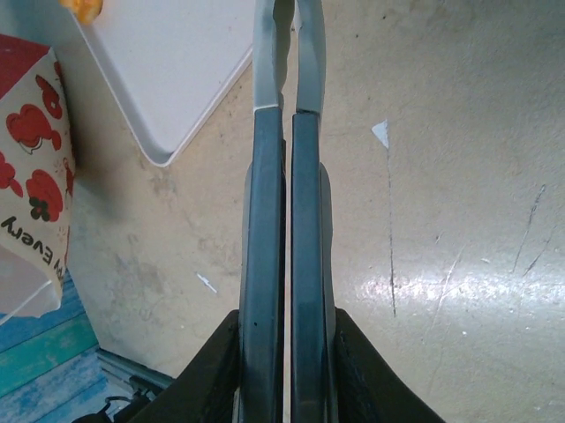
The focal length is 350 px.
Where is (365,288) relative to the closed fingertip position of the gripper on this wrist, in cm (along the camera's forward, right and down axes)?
(12.3, 5.1, 1.7)

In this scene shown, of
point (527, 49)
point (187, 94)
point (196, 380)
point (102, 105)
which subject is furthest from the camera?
point (102, 105)

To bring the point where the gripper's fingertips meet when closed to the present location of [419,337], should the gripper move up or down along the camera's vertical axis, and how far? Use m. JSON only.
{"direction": "down", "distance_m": 0.043}

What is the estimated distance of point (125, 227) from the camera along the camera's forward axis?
449 millimetres

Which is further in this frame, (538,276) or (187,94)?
(187,94)

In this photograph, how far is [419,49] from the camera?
156 millimetres

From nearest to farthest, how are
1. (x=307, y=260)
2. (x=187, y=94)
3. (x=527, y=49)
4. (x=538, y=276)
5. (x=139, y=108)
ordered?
(x=307, y=260) → (x=527, y=49) → (x=538, y=276) → (x=187, y=94) → (x=139, y=108)

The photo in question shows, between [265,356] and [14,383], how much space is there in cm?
87.0

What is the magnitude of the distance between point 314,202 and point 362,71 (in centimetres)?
11.9

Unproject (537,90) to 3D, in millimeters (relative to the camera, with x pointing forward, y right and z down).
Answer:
(133, 99, -46)

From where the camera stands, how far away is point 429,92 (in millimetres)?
159

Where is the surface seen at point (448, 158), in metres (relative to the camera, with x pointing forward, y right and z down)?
(0.162, 0.078, -0.024)

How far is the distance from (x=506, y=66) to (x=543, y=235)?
7.3 cm

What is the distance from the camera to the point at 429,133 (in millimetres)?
165

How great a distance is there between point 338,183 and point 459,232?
71 mm

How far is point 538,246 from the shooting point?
14.9cm

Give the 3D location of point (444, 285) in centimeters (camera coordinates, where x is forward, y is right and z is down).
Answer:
(18.3, 8.6, 4.1)

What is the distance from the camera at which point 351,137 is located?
0.193 metres

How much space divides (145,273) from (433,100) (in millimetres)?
408

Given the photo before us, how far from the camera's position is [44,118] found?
389 mm

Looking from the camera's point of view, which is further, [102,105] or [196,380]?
[102,105]

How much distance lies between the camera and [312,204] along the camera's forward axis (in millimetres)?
86

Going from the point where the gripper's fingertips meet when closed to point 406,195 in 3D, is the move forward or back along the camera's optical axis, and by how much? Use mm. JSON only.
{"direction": "forward", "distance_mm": 86}

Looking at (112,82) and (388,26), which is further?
(112,82)

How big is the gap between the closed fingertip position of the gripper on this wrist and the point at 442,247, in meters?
0.116

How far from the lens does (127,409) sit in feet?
1.754

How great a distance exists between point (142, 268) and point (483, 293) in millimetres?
401
